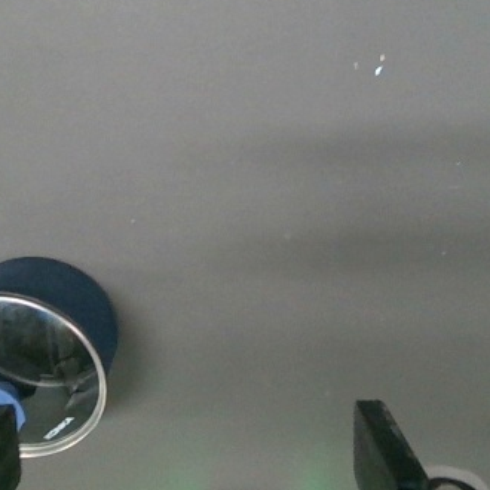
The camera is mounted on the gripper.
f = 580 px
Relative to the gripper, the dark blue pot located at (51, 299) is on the left.
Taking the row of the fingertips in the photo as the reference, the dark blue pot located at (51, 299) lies above it.
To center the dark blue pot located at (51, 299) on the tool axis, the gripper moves 144 millimetres left and 37 millimetres down.
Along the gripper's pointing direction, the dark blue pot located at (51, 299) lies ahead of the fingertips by 342 millimetres.
